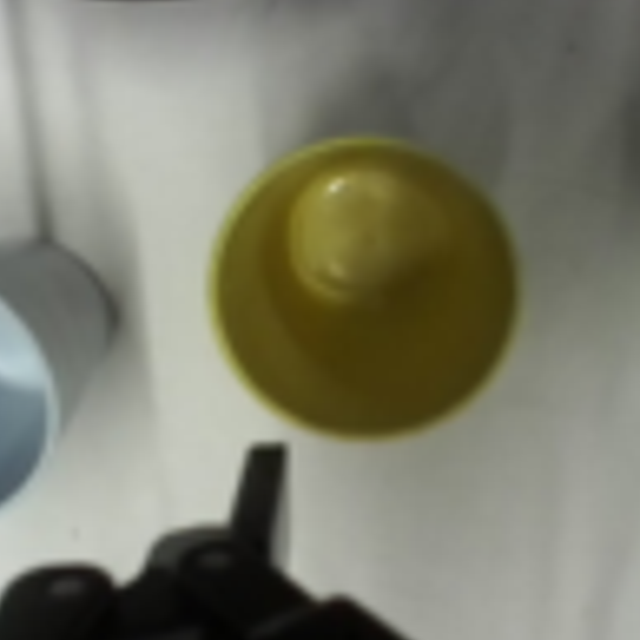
Query: Is it the case that the spot at pixel <95, 616> lies farther from the camera than the yellow cup at <366, 287>? Yes or no?
Result: no
Query: What depth does the camera see the spot at pixel <89, 524> at? Use a full sentence.
Result: Measured from the camera, the spot at pixel <89, 524> is 32.0 centimeters away.
Query: How far away does the spot at pixel <498, 544> sit from the point where this was shot? Use a full sentence.
Result: The estimated depth of the spot at pixel <498, 544> from the camera is 30.5 centimeters.
Query: Figure out whether the spot at pixel <267, 610> or the spot at pixel <141, 425> is nearer the camera. Use a full sentence.
Result: Looking at the spot at pixel <141, 425> and the spot at pixel <267, 610>, the camera sits closer to the spot at pixel <267, 610>.
Query: At what distance from the camera does the spot at pixel <531, 287> appear? Use a full sentence.
Result: Relative to the camera, the spot at pixel <531, 287> sits at a depth of 27.6 centimeters.
